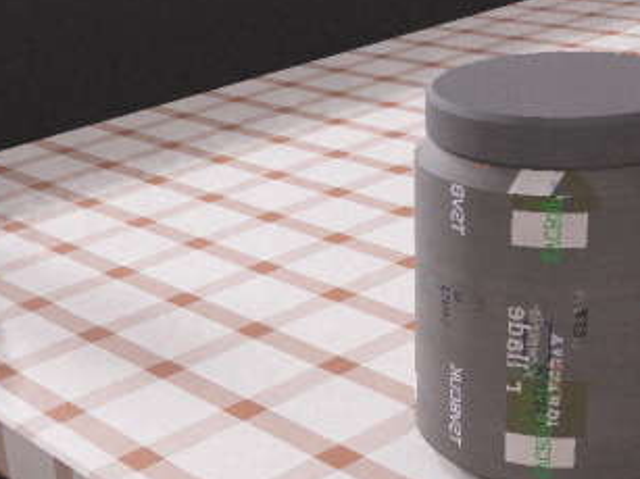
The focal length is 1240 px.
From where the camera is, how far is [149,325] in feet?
1.660

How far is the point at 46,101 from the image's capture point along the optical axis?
3.108ft

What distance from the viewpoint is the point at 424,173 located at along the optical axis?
14.61 inches

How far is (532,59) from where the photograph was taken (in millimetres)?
401

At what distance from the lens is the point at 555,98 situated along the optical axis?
1.174 ft

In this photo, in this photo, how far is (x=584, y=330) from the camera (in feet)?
1.169

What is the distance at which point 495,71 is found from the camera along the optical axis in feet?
1.278

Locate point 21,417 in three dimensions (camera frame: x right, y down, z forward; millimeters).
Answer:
(-107, 64, 436)

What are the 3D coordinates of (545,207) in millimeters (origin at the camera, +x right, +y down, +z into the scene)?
(60, -8, 345)

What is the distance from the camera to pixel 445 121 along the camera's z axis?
0.361 meters

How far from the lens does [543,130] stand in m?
0.341

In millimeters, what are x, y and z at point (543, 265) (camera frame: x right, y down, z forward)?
(60, 7, 351)
